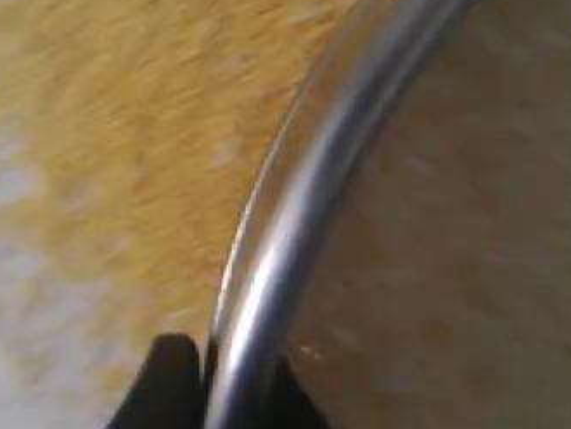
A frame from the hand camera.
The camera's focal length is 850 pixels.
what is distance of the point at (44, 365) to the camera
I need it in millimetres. 170
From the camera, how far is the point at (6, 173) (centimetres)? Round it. 16
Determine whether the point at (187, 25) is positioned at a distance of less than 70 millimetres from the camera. No.
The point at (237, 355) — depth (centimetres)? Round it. 9
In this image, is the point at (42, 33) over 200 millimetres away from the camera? No.
